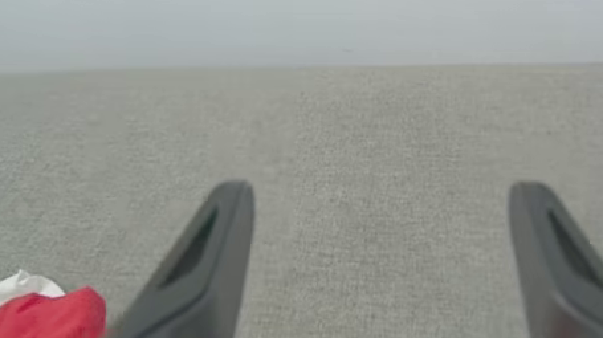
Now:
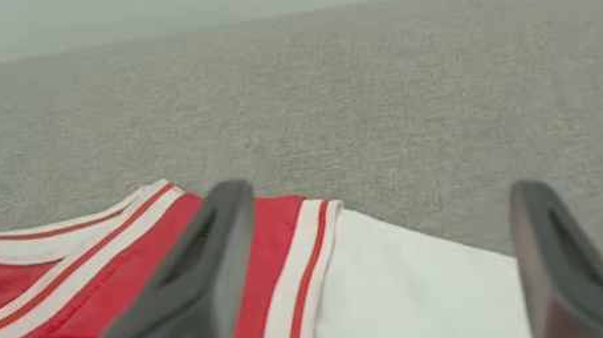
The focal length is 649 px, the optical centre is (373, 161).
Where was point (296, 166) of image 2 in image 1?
[380, 229]
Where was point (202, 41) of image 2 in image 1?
[286, 81]
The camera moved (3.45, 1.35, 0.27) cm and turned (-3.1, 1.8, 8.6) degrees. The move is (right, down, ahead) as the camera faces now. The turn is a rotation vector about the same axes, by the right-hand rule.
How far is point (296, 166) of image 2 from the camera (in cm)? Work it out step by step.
In image 1: (380, 229)
Lens distortion: small
Without the rotation = (380, 229) rotated by (3.1, -1.8, -8.6) degrees = (367, 194)
Shift in x = 367 − 296 = 71 px
Pixels from centre = 367 − 373 = -6 px
Depth = (focal length × move right − pixels from centre × move ahead) / shift = (649 × 3.45 − (-6) × 0.27) / 71 = (2239.05 − (-1.62)) / 71 = 2240.67 / 71 = 31.6 cm
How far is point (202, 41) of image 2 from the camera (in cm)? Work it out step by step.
In image 1: (286, 81)
Lens distortion: small
Without the rotation = (286, 81) rotated by (3.1, -1.8, -8.6) degrees = (251, 60)
Shift in x = 251 − 202 = 49 px
Pixels from centre = 251 − 373 = -122 px
Depth = (focal length × move right − pixels from centre × move ahead) / shift = (649 × 3.45 − (-122) × 0.27) / 49 = (2239.05 − (-32.94)) / 49 = 2271.99 / 49 = 46.4 cm
